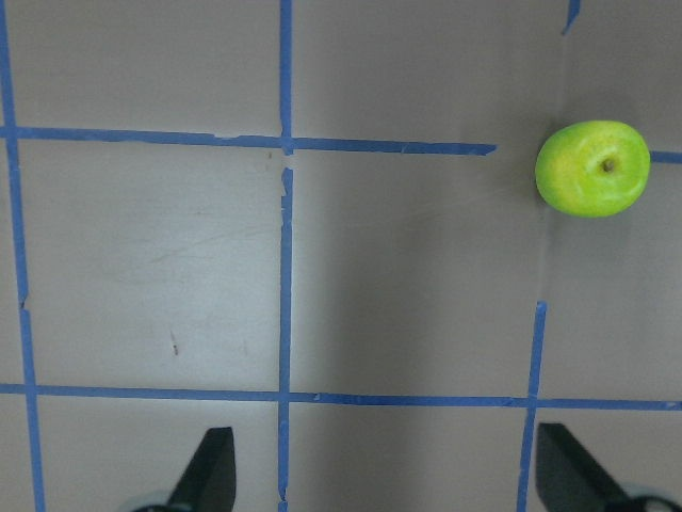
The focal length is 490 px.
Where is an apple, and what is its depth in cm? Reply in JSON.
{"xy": [594, 169], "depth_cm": 38.3}
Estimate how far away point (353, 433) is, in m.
0.481
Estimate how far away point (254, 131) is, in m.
0.431
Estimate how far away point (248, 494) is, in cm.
49.0
